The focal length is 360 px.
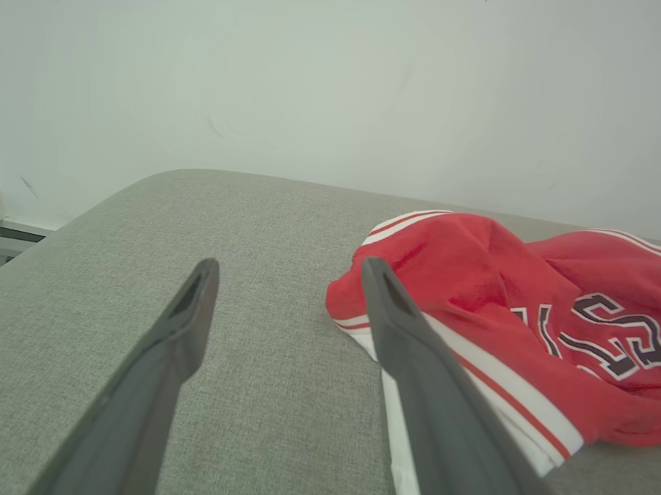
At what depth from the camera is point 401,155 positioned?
0.618 m

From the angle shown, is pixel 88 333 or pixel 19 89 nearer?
pixel 88 333

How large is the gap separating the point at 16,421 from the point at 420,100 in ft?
2.013

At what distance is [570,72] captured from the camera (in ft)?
1.791

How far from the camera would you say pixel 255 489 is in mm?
160

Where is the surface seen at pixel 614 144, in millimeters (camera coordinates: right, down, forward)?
(435, -159, 582)

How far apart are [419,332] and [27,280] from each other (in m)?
0.317

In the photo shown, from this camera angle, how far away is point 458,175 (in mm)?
625

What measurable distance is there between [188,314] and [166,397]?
20mm

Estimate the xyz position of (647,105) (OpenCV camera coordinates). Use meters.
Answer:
(0.464, -0.209, 0.555)

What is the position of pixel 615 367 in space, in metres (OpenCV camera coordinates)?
(0.161, 0.068, 0.210)

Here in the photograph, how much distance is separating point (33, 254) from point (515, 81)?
660mm

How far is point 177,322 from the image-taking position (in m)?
0.079

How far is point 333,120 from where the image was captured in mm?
603

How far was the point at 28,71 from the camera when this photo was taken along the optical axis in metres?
0.601

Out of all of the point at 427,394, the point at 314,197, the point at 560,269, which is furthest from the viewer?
the point at 314,197

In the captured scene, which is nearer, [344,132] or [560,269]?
[560,269]

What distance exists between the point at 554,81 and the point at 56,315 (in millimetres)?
683

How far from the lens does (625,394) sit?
0.595 ft

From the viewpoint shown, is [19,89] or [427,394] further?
[19,89]

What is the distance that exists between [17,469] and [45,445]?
1.5 cm

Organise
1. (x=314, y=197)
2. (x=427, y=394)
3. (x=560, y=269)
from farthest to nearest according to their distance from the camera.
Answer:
(x=314, y=197), (x=560, y=269), (x=427, y=394)

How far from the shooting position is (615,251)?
253 mm
